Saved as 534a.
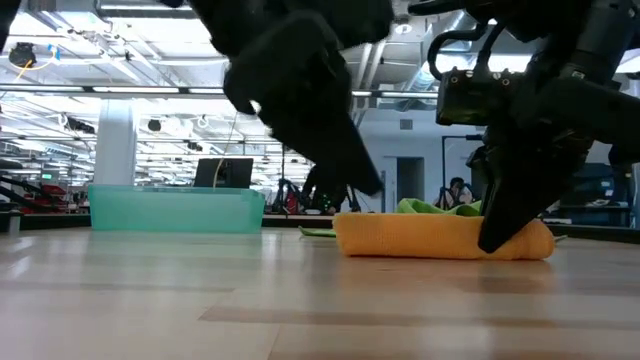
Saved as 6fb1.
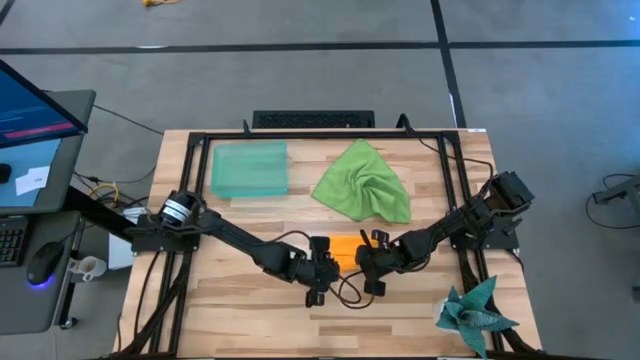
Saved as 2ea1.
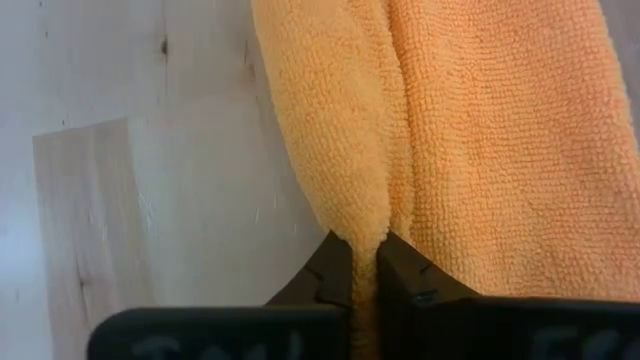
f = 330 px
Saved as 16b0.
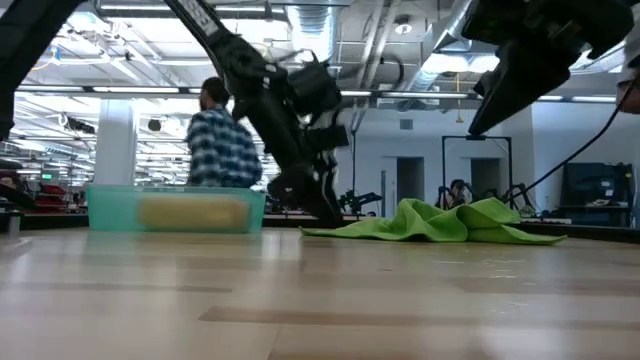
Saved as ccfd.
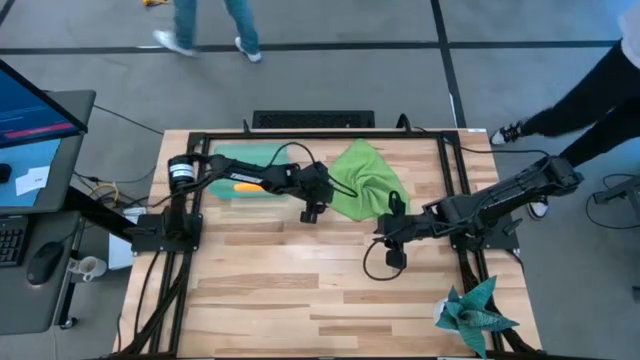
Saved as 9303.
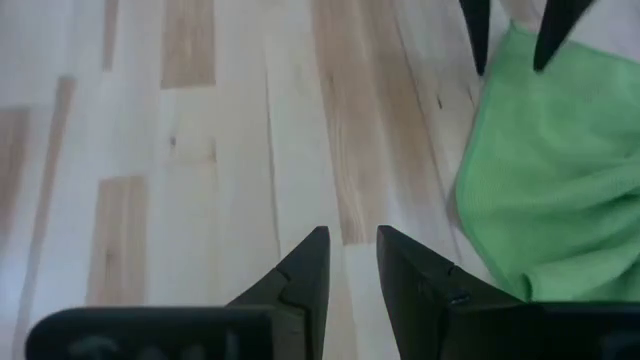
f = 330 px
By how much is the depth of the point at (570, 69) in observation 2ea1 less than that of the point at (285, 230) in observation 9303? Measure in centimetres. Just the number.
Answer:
12.3
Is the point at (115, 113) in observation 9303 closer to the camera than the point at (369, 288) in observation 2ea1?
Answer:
no
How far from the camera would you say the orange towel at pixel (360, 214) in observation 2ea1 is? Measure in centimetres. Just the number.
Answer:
9.2
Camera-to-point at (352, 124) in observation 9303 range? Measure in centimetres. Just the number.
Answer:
26.1
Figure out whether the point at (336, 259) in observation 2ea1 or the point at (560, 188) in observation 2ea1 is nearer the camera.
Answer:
point at (336, 259) in observation 2ea1
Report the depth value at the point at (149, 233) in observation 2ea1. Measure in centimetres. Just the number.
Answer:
11.6
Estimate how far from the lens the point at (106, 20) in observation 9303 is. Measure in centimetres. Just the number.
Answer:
30.2
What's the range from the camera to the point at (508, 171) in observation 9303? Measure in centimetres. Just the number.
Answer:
24.4
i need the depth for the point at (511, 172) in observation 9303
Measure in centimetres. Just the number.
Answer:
24.3
